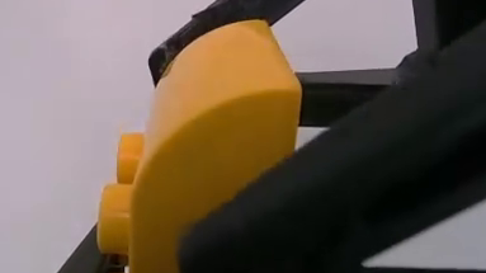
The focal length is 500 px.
- For the hand to aim right at the yellow plastic block at <211, 136>, up or down according to its camera? Reply in plain English.
- In this camera frame, the fingers aim at the yellow plastic block at <211, 136> once they move up.
